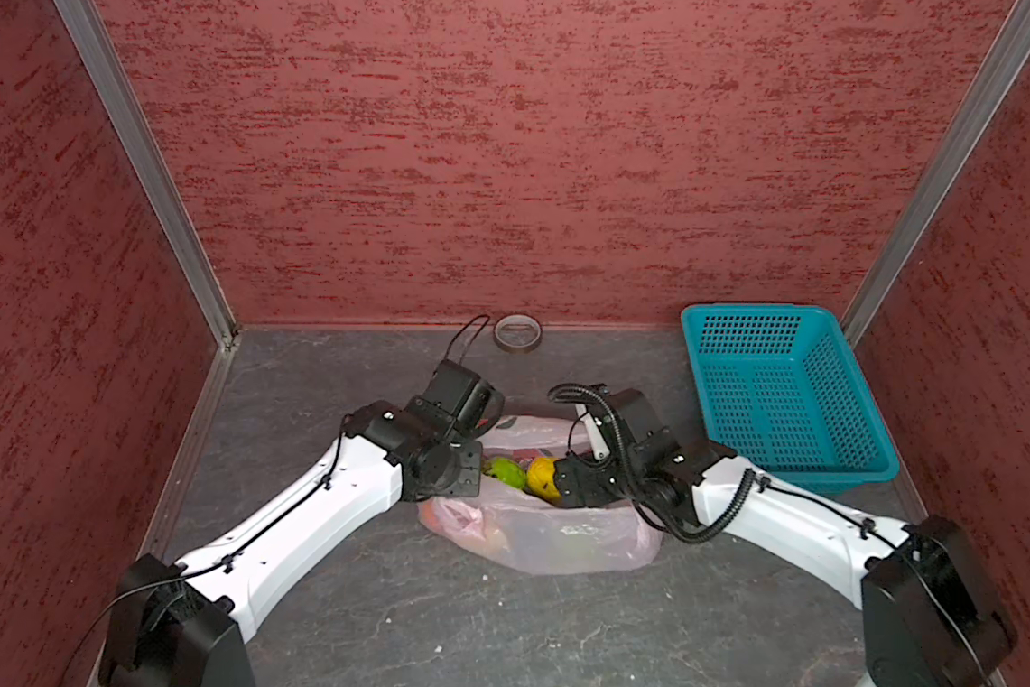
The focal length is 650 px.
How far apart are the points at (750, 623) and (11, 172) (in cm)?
106.5
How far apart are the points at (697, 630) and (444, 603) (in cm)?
34.5
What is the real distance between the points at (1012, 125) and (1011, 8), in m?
0.144
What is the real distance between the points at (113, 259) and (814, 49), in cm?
101.0
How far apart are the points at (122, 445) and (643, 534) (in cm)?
74.5
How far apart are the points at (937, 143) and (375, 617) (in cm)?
107.6
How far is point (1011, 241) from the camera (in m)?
0.891
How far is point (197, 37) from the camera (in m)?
0.864
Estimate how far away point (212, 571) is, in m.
0.452
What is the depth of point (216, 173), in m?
1.022
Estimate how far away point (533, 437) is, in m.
0.834
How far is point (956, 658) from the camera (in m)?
0.466
